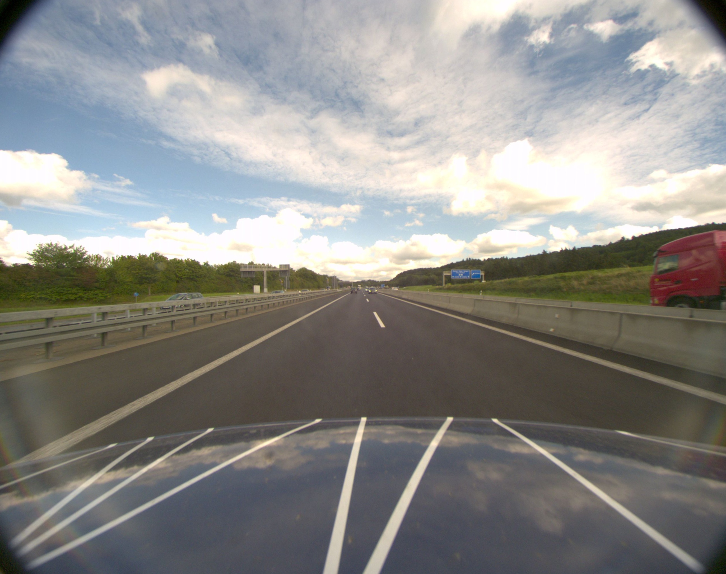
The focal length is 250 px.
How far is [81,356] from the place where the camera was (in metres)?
7.11

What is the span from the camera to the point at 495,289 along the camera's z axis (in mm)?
47827

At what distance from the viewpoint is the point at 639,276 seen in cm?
2490

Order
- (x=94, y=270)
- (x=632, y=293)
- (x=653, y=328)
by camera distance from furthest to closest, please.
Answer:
1. (x=94, y=270)
2. (x=632, y=293)
3. (x=653, y=328)

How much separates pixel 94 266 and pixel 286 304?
186 ft

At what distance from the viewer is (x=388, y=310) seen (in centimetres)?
1750

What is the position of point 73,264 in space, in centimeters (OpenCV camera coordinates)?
(-5707, -490, 5003)

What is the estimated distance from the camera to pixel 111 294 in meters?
54.8

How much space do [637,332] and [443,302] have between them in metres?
12.0

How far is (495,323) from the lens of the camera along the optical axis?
10.2 meters

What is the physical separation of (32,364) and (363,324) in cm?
978

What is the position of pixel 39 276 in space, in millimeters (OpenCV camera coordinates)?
(-57318, -2379, 45008)

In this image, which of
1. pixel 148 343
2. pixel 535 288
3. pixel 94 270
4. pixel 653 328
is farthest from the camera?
pixel 94 270

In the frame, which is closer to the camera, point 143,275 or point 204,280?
point 143,275

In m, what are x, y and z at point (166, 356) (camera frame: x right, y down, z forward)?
(-5.15, 1.74, 6.63)

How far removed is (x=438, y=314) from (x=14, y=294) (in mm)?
68839

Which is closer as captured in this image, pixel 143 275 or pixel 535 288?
pixel 535 288

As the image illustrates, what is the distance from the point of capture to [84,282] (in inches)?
1994

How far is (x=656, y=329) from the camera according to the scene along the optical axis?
4.77 m

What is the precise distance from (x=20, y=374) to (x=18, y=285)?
6286 centimetres

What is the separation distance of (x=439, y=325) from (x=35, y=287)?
69793 millimetres

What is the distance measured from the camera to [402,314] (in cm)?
1448

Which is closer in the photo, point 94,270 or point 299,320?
point 299,320
